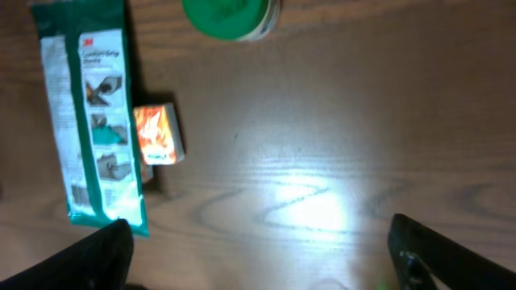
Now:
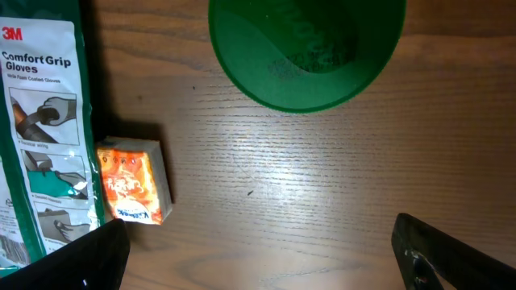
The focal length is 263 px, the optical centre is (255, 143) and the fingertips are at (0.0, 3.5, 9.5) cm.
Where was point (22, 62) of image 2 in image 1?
[92, 57]
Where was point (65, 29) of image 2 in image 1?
[116, 34]
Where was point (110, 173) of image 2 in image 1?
[141, 125]
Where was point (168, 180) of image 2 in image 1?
[180, 134]
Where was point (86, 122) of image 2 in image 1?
[127, 89]
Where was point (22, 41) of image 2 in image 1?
[93, 45]
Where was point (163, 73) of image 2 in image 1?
[173, 56]
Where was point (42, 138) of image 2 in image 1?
[101, 104]
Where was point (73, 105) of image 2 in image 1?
[120, 80]
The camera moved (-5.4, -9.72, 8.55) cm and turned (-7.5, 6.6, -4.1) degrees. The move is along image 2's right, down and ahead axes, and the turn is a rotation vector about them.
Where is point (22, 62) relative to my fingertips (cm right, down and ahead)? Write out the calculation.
In image 1: (92, 57)
Lens distortion: small
With the camera's turn undone = (92, 57) rotated by (7.5, -6.6, 4.1) degrees = (44, -7)
Shift in y = -7 - 62 = -69 px
Pixels from centre = -7 - 143 = -150 px
Depth = (focal length * move down - pixels from centre * move ahead) / shift = (263 * (-9.72) - (-150) * 8.55) / (-69) = (-2556.36 - (-1282.5)) / (-69) = -1273.86 / (-69) = 18.5 cm
Right of the camera ~ -16.6 cm
Down from the camera ~ -5.8 cm
From the fingertips = (right, down, depth) - fingertips = (-16.6, -5.8, 18.5) - (0.0, 3.5, 9.5) = (-16.6, -9.3, 9.0) cm
Between the fingers? no
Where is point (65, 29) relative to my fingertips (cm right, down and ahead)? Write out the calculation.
In image 1: (116, 34)
Lens distortion: small
With the camera's turn undone = (116, 34) rotated by (7.5, -6.6, 4.1) degrees = (73, -32)
Shift in y = -32 - 29 = -61 px
Pixels from centre = -32 - 143 = -175 px
Depth = (focal length * move down - pixels from centre * move ahead) / shift = (263 * (-9.72) - (-175) * 8.55) / (-61) = (-2556.36 - (-1496.25)) / (-61) = -1060.11 / (-61) = 17.4 cm
Right of the camera ~ -12.8 cm
Down from the camera ~ -7.7 cm
From the fingertips = (right, down, depth) - fingertips = (-12.8, -7.7, 17.4) - (0.0, 3.5, 9.5) = (-12.8, -11.2, 7.9) cm
Between the fingers? no
